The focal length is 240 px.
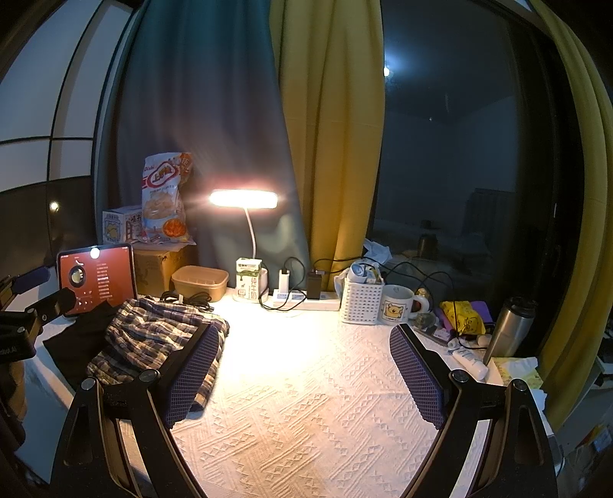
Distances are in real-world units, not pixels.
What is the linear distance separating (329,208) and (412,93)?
23.37 inches

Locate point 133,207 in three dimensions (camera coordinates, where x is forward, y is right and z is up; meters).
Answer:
(0.615, -0.562, 0.178)

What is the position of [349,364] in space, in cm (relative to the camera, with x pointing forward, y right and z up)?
(43.7, 9.1, -20.6)

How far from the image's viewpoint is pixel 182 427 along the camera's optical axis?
0.251 meters

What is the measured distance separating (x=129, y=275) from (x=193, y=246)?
25.2 cm

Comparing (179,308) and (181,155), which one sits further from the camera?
(181,155)

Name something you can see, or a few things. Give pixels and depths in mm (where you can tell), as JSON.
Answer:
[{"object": "mug", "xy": [399, 307], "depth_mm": 554}, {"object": "steel flask", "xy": [510, 330]}, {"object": "white embossed textile table cover", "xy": [307, 402], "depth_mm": 339}]

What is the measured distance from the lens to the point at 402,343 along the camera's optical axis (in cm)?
9.5

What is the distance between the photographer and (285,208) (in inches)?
21.64

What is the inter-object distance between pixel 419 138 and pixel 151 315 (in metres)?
0.957

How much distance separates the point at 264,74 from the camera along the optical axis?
1.318 feet

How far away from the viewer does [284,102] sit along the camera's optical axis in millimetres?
453

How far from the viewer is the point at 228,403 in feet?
1.046

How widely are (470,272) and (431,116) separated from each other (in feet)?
1.922

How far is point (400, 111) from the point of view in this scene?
2.156 feet

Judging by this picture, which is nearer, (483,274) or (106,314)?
(106,314)

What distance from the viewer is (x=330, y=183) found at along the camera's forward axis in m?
0.559

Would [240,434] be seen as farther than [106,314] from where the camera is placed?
No
